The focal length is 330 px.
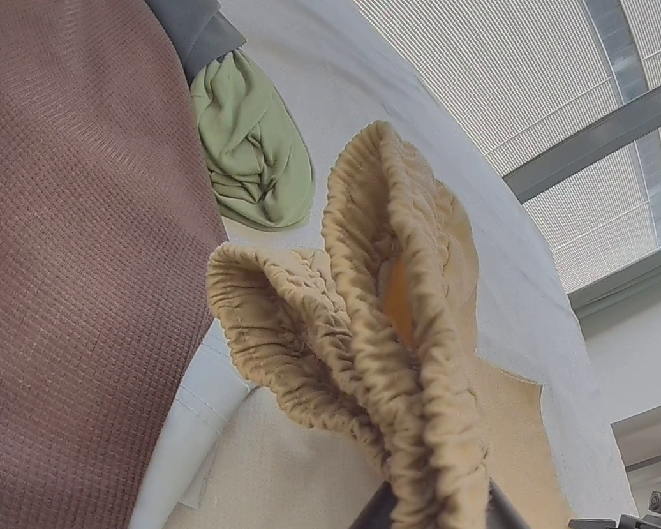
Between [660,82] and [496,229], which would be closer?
[496,229]

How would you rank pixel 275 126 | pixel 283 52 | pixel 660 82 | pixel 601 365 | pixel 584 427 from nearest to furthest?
pixel 275 126, pixel 283 52, pixel 584 427, pixel 660 82, pixel 601 365

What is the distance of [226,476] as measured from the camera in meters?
0.141

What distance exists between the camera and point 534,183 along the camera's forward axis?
1280 millimetres

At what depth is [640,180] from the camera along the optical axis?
1.163 metres

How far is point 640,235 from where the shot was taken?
137.0 cm

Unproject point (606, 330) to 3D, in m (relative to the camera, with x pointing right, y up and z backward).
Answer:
(1.704, -0.398, -1.563)

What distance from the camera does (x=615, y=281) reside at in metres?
1.504

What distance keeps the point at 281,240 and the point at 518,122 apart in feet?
4.552

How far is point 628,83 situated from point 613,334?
58.39 inches

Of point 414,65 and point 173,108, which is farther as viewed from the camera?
point 414,65

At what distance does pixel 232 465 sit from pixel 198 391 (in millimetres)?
41

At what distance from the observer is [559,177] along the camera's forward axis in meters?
1.215

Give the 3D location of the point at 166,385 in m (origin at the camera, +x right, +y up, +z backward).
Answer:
(-0.068, -0.046, -0.128)

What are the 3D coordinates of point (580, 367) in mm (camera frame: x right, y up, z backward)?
(702, -294, -734)

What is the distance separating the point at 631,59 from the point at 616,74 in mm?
100

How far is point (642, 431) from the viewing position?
4.780 ft

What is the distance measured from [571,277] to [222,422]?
85.68 inches

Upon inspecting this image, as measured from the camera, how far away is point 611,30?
822 millimetres

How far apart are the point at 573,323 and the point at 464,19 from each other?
1162 millimetres

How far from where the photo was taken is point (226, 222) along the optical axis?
0.215 metres

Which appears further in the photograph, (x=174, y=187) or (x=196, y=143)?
(x=196, y=143)

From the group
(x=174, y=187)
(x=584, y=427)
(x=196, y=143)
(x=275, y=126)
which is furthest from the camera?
(x=584, y=427)
